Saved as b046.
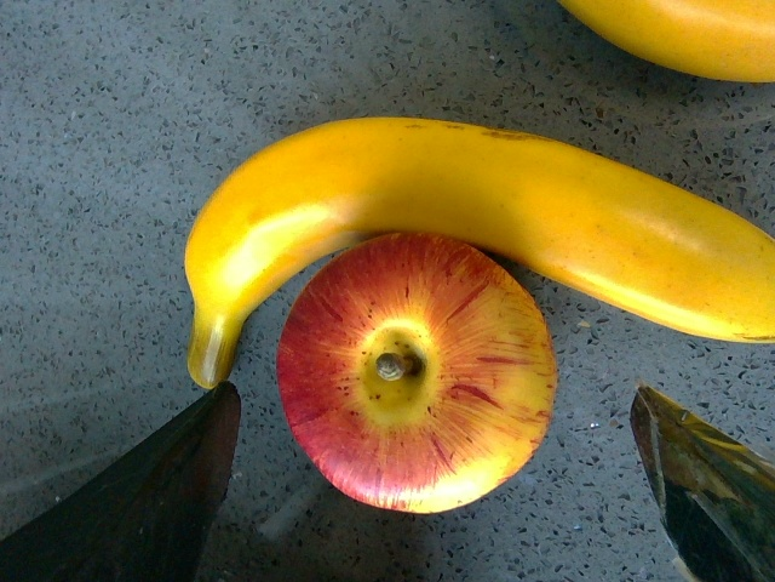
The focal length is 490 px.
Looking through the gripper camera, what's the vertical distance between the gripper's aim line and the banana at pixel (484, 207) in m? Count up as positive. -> 0.027
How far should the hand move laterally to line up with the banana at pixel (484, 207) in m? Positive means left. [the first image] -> -0.017
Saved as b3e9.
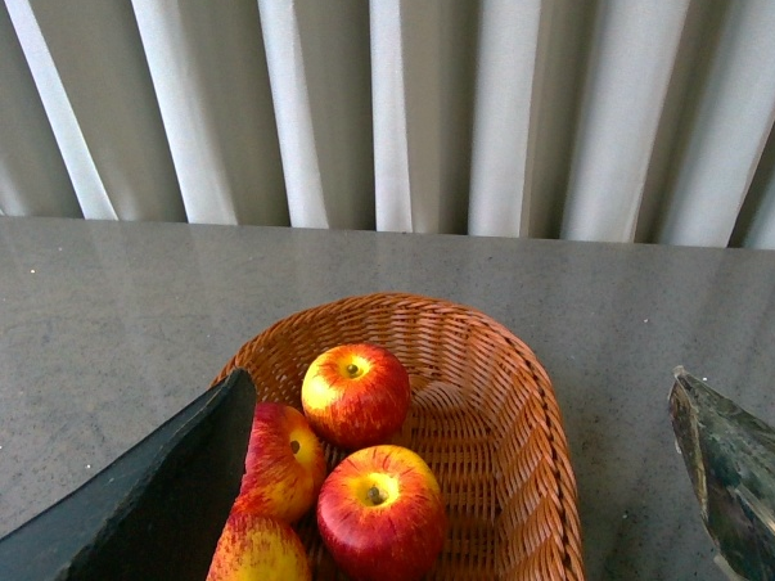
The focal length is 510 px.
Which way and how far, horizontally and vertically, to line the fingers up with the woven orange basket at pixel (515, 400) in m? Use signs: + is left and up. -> (-0.066, -0.184)
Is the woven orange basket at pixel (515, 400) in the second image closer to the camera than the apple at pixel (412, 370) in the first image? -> no
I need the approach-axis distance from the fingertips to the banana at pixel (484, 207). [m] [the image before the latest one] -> 0.044
